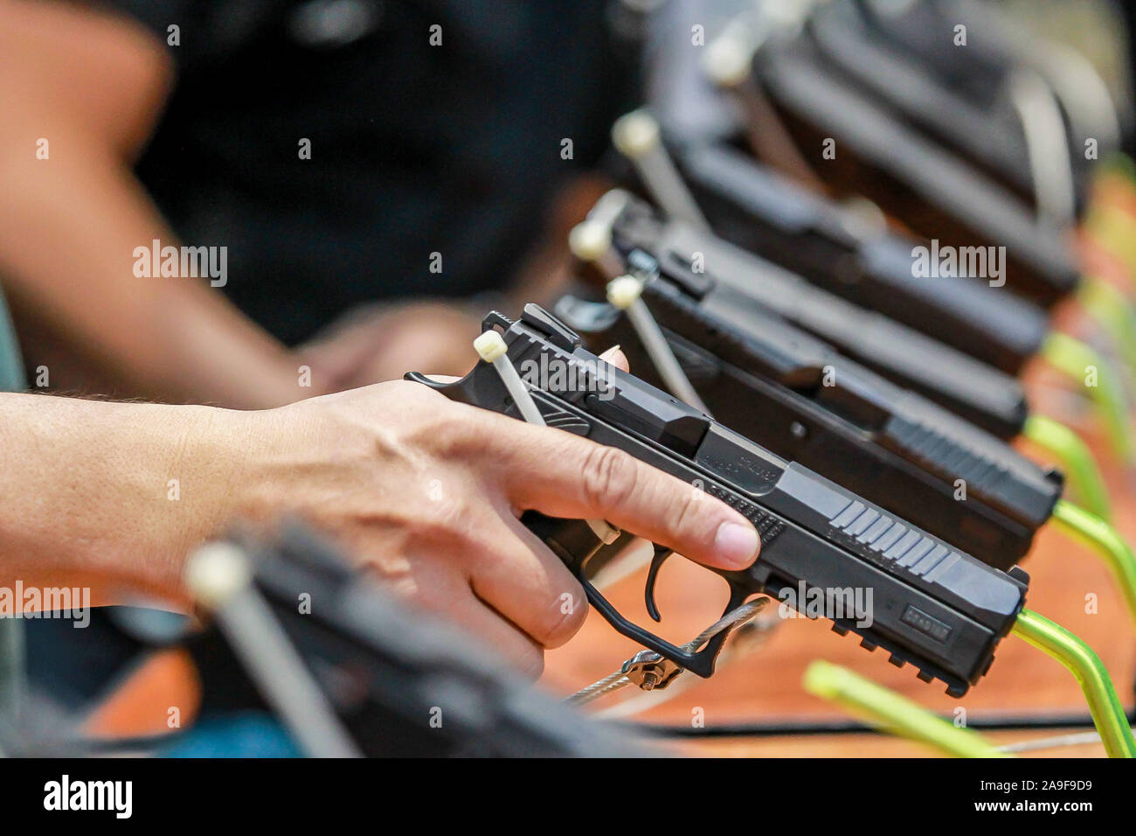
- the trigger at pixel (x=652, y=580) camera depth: 49 cm
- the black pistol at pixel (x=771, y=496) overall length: 18 cm
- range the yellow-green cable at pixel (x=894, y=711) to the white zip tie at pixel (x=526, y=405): 17 cm
